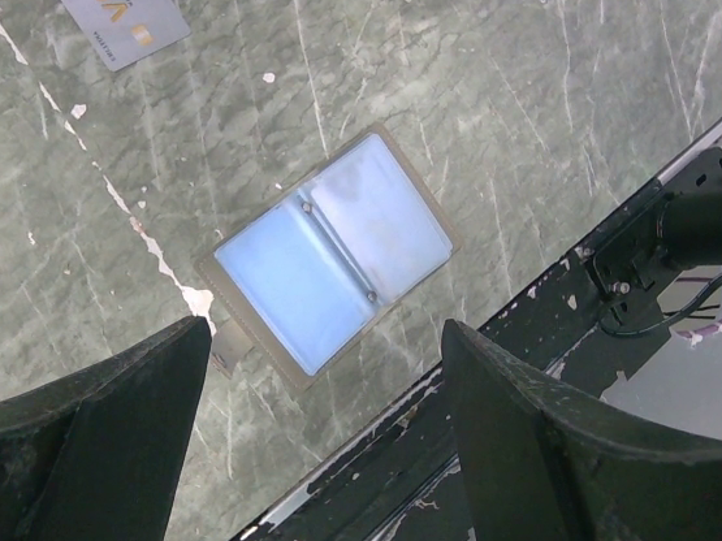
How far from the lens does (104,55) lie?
280mm

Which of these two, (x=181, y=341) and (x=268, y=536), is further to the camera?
(x=268, y=536)

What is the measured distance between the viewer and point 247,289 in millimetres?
303

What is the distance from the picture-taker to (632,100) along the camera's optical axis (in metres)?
0.448

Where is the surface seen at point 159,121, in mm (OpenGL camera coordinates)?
(-117, 87, -291)

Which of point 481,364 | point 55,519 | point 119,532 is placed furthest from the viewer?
point 481,364

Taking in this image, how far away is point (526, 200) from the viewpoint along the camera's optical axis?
0.398 m

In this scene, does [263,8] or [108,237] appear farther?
[263,8]

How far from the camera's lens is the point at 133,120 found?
0.285 metres

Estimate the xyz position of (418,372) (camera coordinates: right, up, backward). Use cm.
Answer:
(4.0, -7.1, -35.7)

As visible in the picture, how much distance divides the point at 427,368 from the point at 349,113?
0.183 meters

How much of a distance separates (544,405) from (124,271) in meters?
0.255

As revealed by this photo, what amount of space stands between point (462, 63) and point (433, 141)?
66mm

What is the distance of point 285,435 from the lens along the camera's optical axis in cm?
31.8

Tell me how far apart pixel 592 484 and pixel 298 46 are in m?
0.319

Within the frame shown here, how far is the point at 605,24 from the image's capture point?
1.435 ft

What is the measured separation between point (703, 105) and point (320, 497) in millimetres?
489

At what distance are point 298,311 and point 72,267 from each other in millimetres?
129

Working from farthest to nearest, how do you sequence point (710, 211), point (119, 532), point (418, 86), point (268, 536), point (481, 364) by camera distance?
point (710, 211), point (418, 86), point (268, 536), point (481, 364), point (119, 532)

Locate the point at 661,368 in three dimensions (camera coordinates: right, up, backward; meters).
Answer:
(0.264, -0.086, -0.453)

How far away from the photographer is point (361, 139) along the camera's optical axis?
0.334 meters

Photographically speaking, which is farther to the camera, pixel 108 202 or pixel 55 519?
pixel 108 202

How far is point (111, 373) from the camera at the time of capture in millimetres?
100
